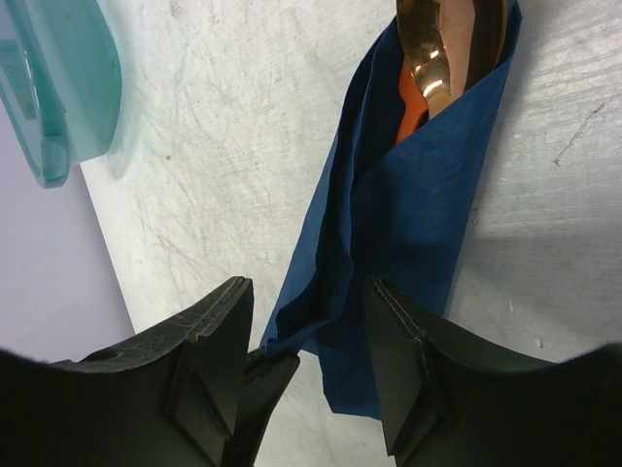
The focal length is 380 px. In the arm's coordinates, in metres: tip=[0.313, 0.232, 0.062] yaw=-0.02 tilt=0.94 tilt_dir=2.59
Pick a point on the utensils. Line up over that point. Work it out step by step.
Utensils: pixel (432, 78)
Spot straight below the gripper: (332, 266)
Error right in the picture ≈ 0.016 m
Error up in the picture ≈ 0.072 m
Picture right, in the arm's axes = (cos(yaw), sin(yaw)) = (cos(-0.02), sin(-0.02)) = (1.000, -0.020)
Picture up, in the arm's axes = (-sin(yaw), cos(yaw)) = (0.020, 1.000)
Move = error right × picture right + error up × picture up = 0.016 × (1.000, -0.020) + 0.072 × (0.020, 1.000) = (0.017, 0.072) m
Goal = tip + move = (0.313, 0.232) + (0.017, 0.072) = (0.330, 0.304) m
Distance to move = √(0.017² + 0.072²) = 0.074 m
Lined up to begin with (within 0.02 m)? 0.074 ≥ 0.02, so no
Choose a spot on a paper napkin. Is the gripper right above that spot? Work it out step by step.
Paper napkin: pixel (413, 224)
Spot straight below the gripper: (332, 266)
Error right in the picture ≈ 0.018 m
Error up in the picture ≈ 0.017 m
Picture right, in the arm's axes = (cos(yaw), sin(yaw)) = (cos(-0.02), sin(-0.02)) = (1.000, -0.020)
Picture up, in the arm's axes = (-sin(yaw), cos(yaw)) = (0.020, 1.000)
Move = error right × picture right + error up × picture up = 0.018 × (1.000, -0.020) + 0.017 × (0.020, 1.000) = (0.018, 0.017) m
Goal = tip + move = (0.313, 0.232) + (0.018, 0.017) = (0.331, 0.249) m
Distance to move = √(0.018² + 0.017²) = 0.025 m
Lined up (within 0.02 m)? 0.025 ≥ 0.02, so no
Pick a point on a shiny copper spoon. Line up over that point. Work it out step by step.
Shiny copper spoon: pixel (452, 39)
Spot straight below the gripper: (332, 266)
Error right in the picture ≈ 0.023 m
Error up in the picture ≈ 0.084 m
Picture right, in the arm's axes = (cos(yaw), sin(yaw)) = (cos(-0.02), sin(-0.02)) = (1.000, -0.020)
Picture up, in the arm's axes = (-sin(yaw), cos(yaw)) = (0.020, 1.000)
Move = error right × picture right + error up × picture up = 0.023 × (1.000, -0.020) + 0.084 × (0.020, 1.000) = (0.025, 0.084) m
Goal = tip + move = (0.313, 0.232) + (0.025, 0.084) = (0.338, 0.316) m
Distance to move = √(0.025² + 0.084²) = 0.088 m
Lined up to begin with (within 0.02 m)? 0.088 ≥ 0.02, so no
